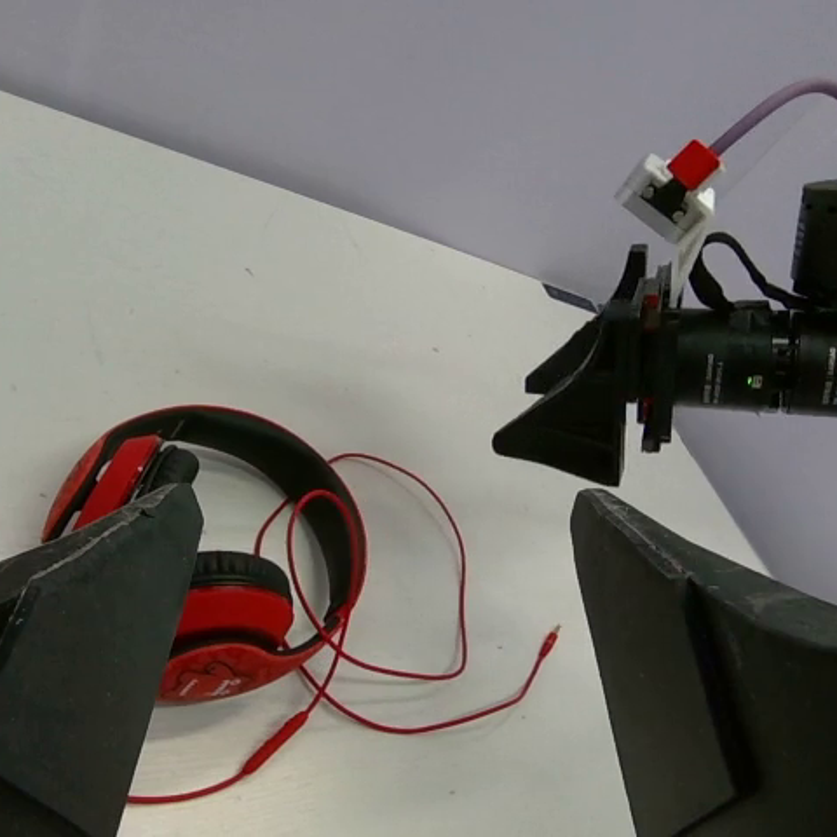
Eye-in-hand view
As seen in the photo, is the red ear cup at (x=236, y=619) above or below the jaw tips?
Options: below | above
below
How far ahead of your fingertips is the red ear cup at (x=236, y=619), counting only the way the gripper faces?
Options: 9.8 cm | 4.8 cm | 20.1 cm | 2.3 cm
4.8 cm
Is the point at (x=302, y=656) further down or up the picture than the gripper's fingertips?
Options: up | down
down
